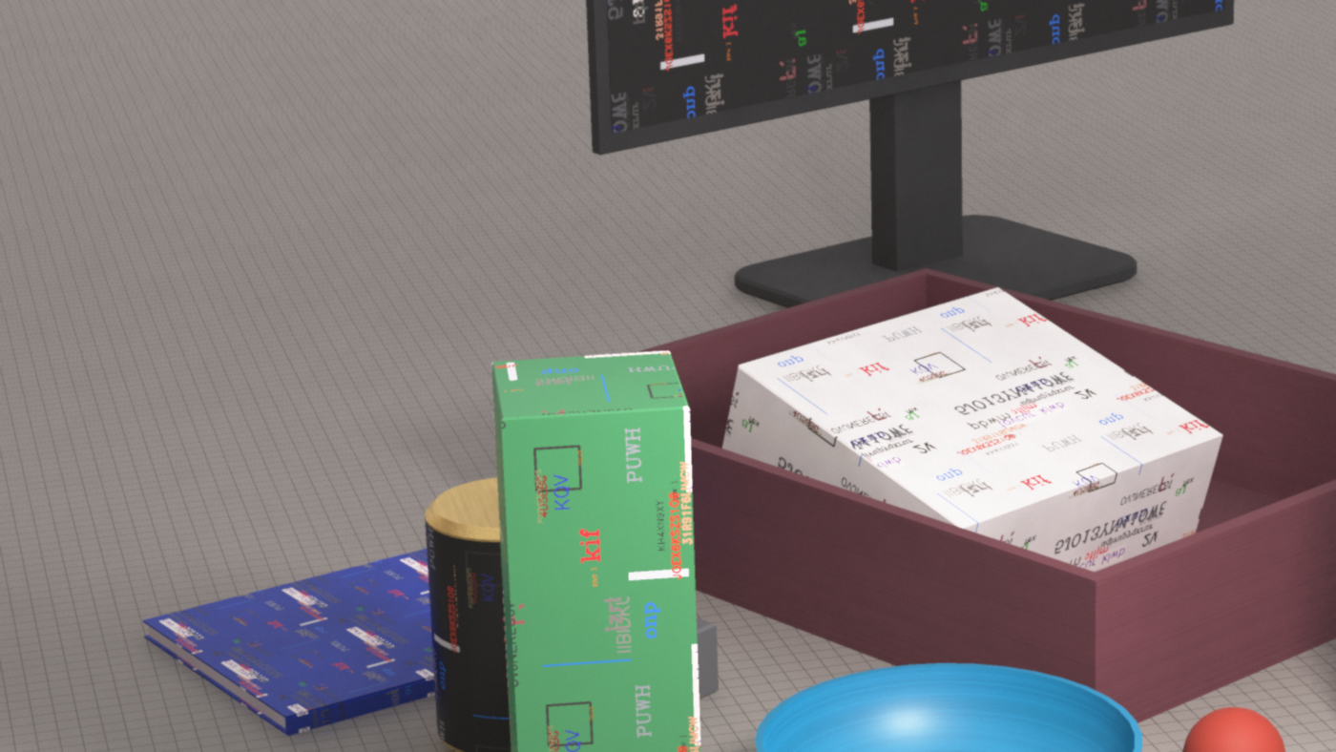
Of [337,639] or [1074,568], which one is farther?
[337,639]

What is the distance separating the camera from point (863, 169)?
2.48m

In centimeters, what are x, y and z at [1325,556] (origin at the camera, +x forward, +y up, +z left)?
(159.0, -8.3, -30.4)

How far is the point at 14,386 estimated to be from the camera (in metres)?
2.06

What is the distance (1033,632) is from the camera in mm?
1520

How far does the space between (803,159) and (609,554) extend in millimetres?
1209

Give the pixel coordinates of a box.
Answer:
(984, 430)

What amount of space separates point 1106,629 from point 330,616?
38.6 centimetres

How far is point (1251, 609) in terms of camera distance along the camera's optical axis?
156.1cm

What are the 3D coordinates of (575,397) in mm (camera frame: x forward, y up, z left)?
(1337, -8, 36)

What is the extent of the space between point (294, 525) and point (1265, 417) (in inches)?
20.02

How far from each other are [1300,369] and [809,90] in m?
0.45

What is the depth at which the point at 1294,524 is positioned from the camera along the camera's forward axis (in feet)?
5.15

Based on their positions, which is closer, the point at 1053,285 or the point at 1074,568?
the point at 1074,568

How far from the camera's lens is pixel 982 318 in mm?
1765

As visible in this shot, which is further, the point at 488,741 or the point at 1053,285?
the point at 1053,285

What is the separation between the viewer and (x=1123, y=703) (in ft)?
4.97

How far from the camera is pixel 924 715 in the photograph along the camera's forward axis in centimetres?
147.2
